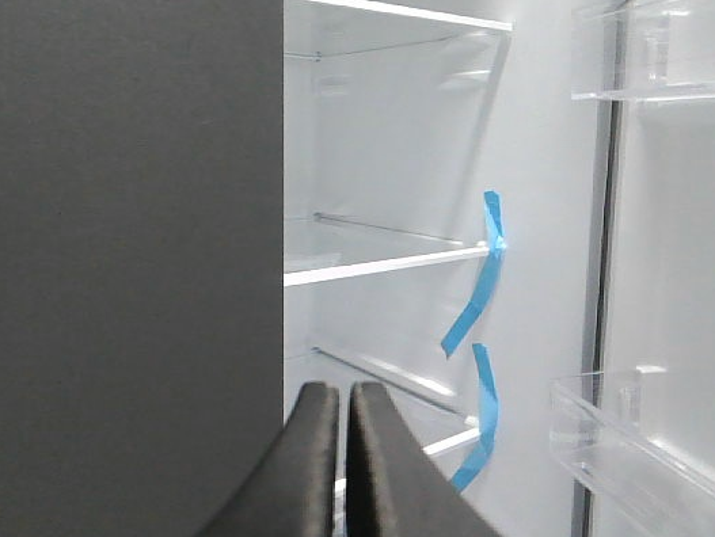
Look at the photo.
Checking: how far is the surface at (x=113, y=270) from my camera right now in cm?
32 centimeters

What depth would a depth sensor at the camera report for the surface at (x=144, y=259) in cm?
32 centimeters

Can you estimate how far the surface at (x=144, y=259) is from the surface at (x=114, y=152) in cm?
5 centimeters

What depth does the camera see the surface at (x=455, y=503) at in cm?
8 centimeters

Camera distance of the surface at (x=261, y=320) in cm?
37 centimeters

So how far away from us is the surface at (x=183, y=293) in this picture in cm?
34 centimeters

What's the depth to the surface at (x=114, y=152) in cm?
30 centimeters

